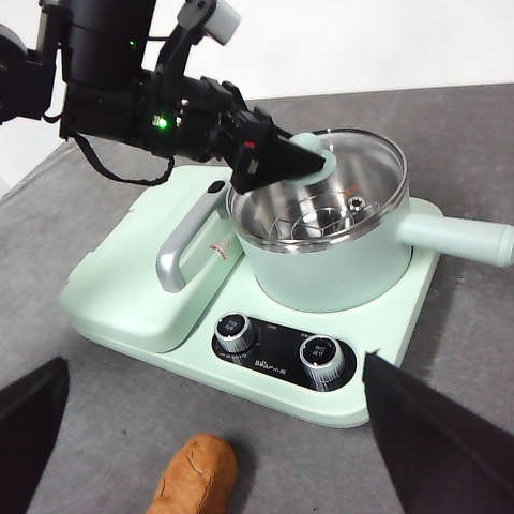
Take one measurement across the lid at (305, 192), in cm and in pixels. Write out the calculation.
Real size ~ 15.5 cm
Endpoints: (232, 217), (404, 160)
Size in the image = sqrt((404 - 232)**2 + (217 - 160)**2) = 181 px
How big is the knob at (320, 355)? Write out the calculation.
Real size ~ 3.8 cm
Endpoints: (311, 336), (333, 380)
Size in the image = sqrt((333 - 311)**2 + (380 - 336)**2) = 49 px
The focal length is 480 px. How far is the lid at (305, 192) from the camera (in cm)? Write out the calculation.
Depth = focal length * real size / size in the image = 480 * 15.5 / 181 = 41.1 cm
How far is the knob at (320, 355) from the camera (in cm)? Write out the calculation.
Depth = focal length * real size / size in the image = 480 * 3.8 / 49 = 37.2 cm
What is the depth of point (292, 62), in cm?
82.3
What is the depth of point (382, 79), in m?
0.768
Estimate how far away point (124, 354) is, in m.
0.526
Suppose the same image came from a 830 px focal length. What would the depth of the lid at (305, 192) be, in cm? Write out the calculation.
Depth = focal length * real size / size in the image = 830 * 15.5 / 181 = 71.1 cm
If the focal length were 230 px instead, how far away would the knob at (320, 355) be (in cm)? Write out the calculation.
Depth = focal length * real size / size in the image = 230 * 3.8 / 49 = 17.8 cm
